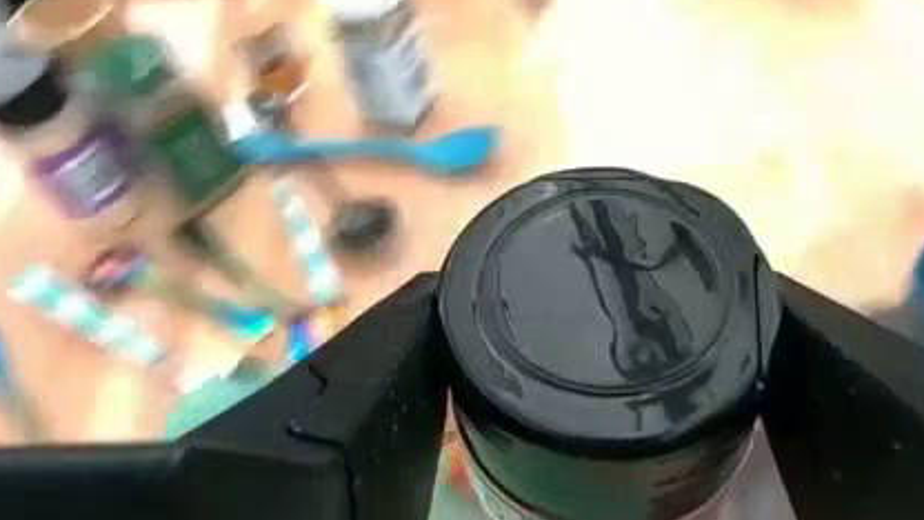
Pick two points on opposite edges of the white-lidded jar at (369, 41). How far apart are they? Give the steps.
Actual size: about 4.9 cm
Edges: (341, 47), (422, 33)
Size in pixels = sqrt((422 - 341)^2 + (47 - 33)^2) = 82 px
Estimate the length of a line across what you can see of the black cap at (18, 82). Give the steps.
Actual size: about 4.1 cm
Edges: (18, 52), (18, 127)
Size in pixels = 127 - 52 = 75 px
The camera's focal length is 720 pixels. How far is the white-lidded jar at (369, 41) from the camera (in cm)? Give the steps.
Distance = focal length * actual size / size in pixels = 720 * 4.9 / 82 = 43.0 cm
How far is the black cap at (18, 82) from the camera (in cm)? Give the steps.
Distance = focal length * actual size / size in pixels = 720 * 4.1 / 75 = 39.4 cm
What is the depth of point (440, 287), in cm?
8.9
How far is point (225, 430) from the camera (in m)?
0.061
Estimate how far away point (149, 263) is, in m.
0.425
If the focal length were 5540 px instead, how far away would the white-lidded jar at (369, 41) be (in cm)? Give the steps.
Distance = focal length * actual size / size in pixels = 5540 * 4.9 / 82 = 331.0 cm
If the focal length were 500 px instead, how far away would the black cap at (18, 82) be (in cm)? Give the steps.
Distance = focal length * actual size / size in pixels = 500 * 4.1 / 75 = 27.3 cm
